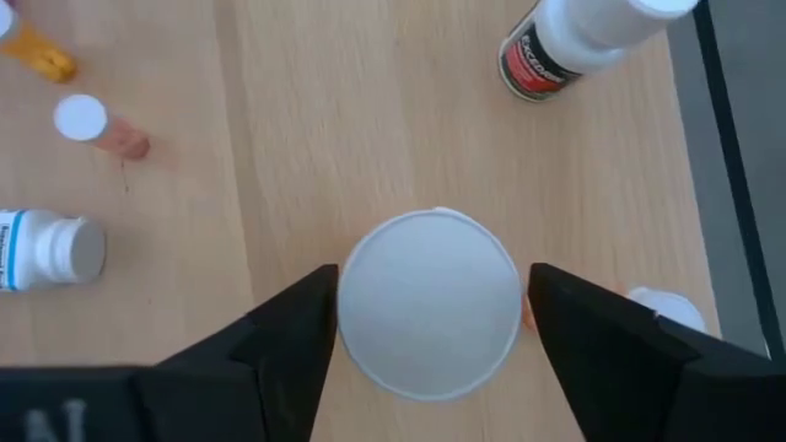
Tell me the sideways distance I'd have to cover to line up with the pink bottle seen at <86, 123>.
Left 0.178m

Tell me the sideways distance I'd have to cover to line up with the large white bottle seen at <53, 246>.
Left 0.209m

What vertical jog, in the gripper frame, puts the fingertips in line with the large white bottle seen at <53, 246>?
Down 0.040m

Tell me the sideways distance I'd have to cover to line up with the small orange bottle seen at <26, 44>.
Left 0.223m

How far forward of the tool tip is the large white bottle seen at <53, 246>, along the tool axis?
0.116m

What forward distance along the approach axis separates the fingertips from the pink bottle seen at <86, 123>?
0.127m

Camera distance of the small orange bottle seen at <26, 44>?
0.231m

